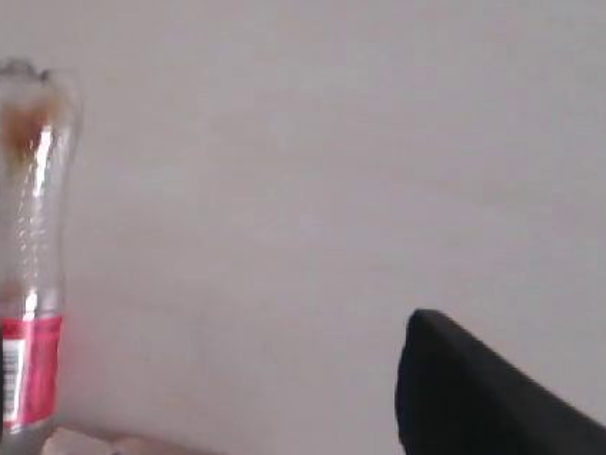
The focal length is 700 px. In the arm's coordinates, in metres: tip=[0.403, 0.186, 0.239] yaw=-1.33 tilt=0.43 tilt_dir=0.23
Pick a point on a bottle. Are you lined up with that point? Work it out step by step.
Bottle: pixel (13, 113)
Going straight down, the gripper lands at: (194, 273)
Offset right in the picture: about -0.095 m
Offset up in the picture: about 0.080 m
Picture right, in the arm's axes = (cos(yaw), sin(yaw)) = (cos(-1.33), sin(-1.33)) = (0.238, -0.971)
Picture up, in the arm's axes = (-sin(yaw), cos(yaw)) = (0.971, 0.238)
Move = offset right * picture right + offset up * picture up = -0.095 * (0.238, -0.971) + 0.080 * (0.971, 0.238) = (0.055, 0.111) m
Target = tip + move = (0.403, 0.186) + (0.055, 0.111) = (0.458, 0.297) m
Distance to move = sqrt(0.055^2 + 0.111^2) = 0.124 m
Lined up (within 0.02 m)? 0.124 >= 0.02, so no
